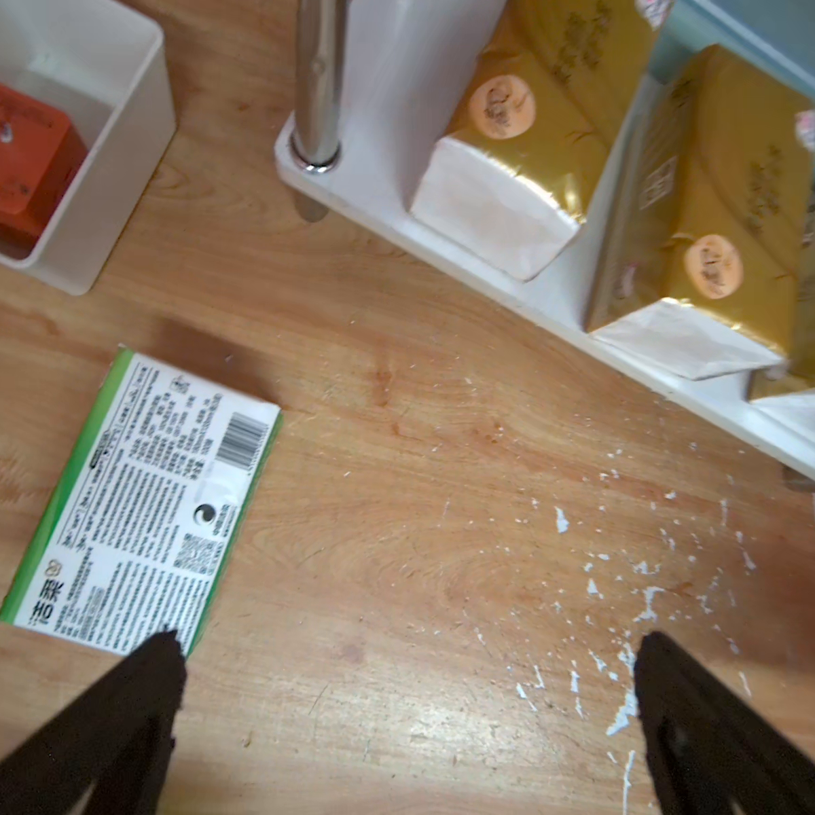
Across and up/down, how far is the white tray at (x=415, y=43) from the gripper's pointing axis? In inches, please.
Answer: Right by 0.3in / up by 5.6in.
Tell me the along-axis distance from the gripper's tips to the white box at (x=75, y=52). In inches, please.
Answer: 11.0in.
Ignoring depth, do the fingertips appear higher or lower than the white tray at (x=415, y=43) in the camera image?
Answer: Lower.
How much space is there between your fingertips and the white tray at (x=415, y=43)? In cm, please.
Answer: 32.3cm.
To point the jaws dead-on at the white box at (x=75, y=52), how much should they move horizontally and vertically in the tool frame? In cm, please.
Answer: Left by 20.3cm / up by 13.8cm.
